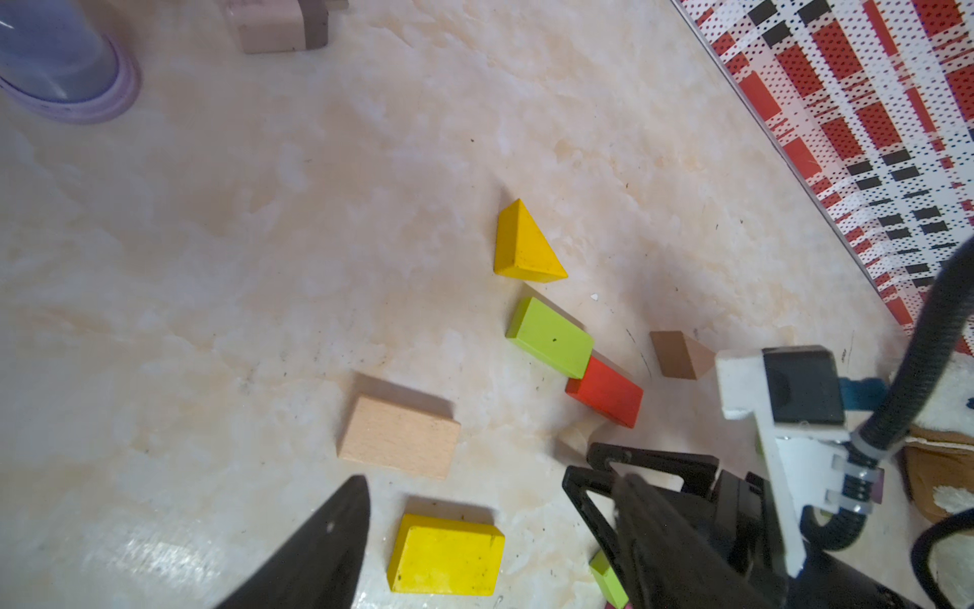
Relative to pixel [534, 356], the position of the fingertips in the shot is lower.
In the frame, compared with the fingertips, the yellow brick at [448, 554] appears lower.
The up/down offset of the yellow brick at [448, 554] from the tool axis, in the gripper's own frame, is 111 mm down.
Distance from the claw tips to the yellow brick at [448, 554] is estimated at 123 mm.
